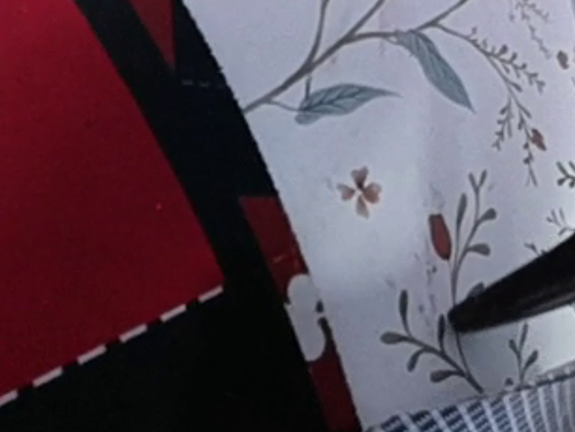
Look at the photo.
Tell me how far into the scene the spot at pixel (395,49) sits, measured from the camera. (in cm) About 14.7 centimeters.
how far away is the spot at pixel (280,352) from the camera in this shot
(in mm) About 109 millimeters.
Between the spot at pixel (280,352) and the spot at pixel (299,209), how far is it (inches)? About 1.1 inches.
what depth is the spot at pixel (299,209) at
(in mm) About 120 millimeters.
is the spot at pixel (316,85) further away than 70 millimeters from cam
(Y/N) Y.
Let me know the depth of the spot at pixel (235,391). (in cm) About 10.2 centimeters.
